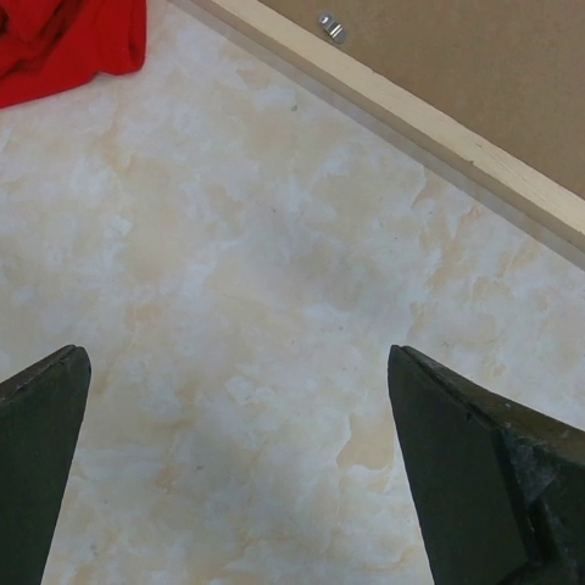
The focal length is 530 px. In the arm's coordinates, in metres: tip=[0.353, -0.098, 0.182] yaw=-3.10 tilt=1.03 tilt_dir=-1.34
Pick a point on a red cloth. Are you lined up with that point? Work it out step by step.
Red cloth: pixel (57, 42)
Spot straight below the gripper: (322, 360)
Offset right in the picture ≈ -0.163 m
Offset up in the picture ≈ 0.205 m
Picture right, in the arm's axes = (cos(yaw), sin(yaw)) = (cos(-3.10), sin(-3.10)) = (-0.999, -0.042)
Picture up, in the arm's axes = (-sin(yaw), cos(yaw)) = (0.042, -0.999)
Move = offset right × picture right + offset up × picture up = -0.163 × (-0.999, -0.042) + 0.205 × (0.042, -0.999) = (0.171, -0.198) m
New position = tip + move = (0.353, -0.098) + (0.171, -0.198) = (0.524, -0.296) m
Length of the move = √(0.171² + (-0.198)²) = 0.262 m
Lined up (within 0.02 m)? 0.262 ≥ 0.02, so no
